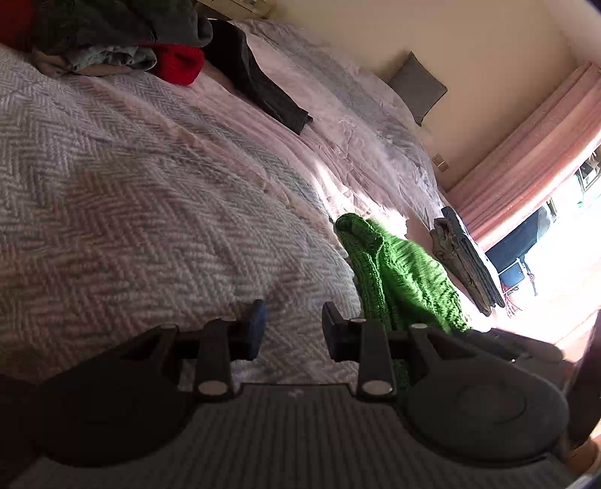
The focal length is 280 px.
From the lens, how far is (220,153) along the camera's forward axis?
267mm

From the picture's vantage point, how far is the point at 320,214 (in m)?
0.32

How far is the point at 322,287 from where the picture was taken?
0.21m

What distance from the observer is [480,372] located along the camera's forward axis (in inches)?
2.23

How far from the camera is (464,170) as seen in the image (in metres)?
2.11

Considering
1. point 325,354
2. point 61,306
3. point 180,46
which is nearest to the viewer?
point 61,306

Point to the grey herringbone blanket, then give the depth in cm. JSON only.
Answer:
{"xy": [132, 207], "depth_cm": 14.3}

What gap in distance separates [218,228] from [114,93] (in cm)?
22.0

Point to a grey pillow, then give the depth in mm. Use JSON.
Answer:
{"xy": [417, 87], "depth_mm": 1718}

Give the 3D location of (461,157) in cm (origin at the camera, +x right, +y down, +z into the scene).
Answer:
(144.9, -71.4, 205.6)

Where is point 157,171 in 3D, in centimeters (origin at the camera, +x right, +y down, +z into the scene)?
(-9.8, -4.8, 17.9)

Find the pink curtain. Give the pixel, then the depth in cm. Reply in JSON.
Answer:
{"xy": [526, 151], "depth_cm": 147.4}

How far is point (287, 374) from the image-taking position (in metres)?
0.14

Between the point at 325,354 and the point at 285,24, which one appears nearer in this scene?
the point at 325,354

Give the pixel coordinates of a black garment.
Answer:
(263,87)

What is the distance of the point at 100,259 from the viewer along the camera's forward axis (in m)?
0.11

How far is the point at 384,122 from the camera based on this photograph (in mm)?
1451

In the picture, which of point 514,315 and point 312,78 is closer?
point 312,78

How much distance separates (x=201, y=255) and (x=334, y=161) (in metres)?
0.49

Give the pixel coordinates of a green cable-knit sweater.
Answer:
(402, 271)

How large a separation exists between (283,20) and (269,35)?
707mm

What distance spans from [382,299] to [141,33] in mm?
389
